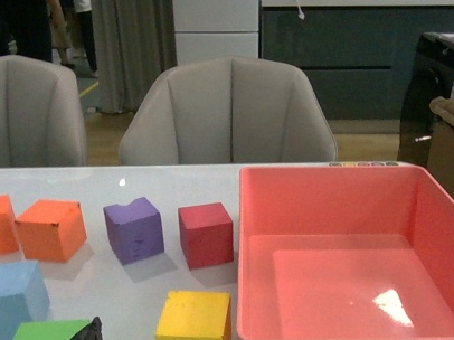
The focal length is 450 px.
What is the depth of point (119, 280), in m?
0.560
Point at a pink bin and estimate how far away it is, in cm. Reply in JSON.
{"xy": [369, 274], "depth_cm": 55.7}
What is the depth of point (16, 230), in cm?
60.2
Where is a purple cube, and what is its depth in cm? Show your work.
Pixel: (133, 224)
Edges: (128, 205), (142, 258)
Size in pixels = sqrt((142 - 128)^2 + (258 - 205)^2) = 55 px
Real size: about 7.2 cm
Distance = focal length * real size / size in pixels = 450 * 7.2 / 55 = 58.9 cm
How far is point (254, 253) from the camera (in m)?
0.605
